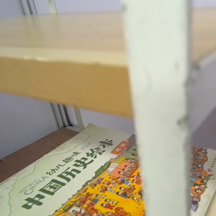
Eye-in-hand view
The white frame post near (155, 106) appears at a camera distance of 4.7 cm.
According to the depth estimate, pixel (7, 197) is 28.6 cm from the camera.
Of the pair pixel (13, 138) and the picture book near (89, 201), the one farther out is pixel (13, 138).
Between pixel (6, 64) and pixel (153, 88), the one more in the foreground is pixel (153, 88).
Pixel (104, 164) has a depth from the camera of 31.4 cm.
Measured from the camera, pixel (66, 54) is 7.6 cm away.
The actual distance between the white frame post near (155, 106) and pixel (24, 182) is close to 29.3 cm.
